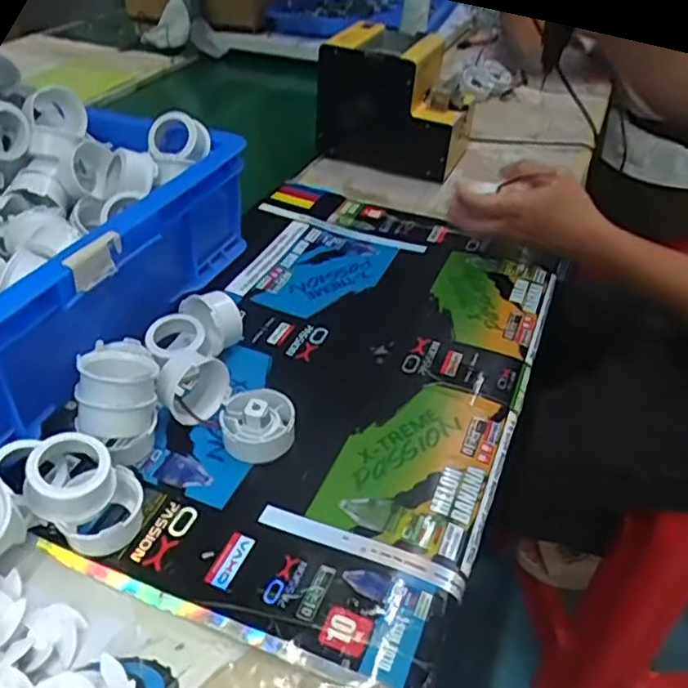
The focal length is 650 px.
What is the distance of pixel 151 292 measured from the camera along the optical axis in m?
0.58

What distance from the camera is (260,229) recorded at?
0.72 meters

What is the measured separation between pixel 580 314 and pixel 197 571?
689mm

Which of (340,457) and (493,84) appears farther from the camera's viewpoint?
(493,84)

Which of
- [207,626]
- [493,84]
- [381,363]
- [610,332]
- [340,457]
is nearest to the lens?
[207,626]

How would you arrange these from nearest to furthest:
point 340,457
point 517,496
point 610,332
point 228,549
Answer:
point 228,549, point 340,457, point 517,496, point 610,332

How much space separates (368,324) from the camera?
59.9cm

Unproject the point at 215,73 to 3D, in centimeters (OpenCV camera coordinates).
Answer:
(-25.4, -53.4, 128.2)

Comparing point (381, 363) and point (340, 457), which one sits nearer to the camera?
point (340, 457)

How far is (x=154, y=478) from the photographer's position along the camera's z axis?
45.9 cm

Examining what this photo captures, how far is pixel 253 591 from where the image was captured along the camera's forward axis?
15.46 inches

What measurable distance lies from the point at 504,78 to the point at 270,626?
1.00 m

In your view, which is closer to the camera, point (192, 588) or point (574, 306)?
point (192, 588)

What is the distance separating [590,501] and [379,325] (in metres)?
0.35

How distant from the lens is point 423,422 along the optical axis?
0.50 metres

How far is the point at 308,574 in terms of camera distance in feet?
1.32

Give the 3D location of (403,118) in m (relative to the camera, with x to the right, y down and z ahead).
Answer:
(0.074, -0.284, 0.815)

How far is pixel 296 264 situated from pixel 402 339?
0.17 m

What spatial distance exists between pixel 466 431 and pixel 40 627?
1.014 feet

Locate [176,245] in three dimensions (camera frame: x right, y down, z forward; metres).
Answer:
(-0.150, -0.088, 0.581)

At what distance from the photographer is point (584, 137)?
34.00 inches

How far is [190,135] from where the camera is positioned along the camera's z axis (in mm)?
596

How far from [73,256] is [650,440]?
1.984 feet
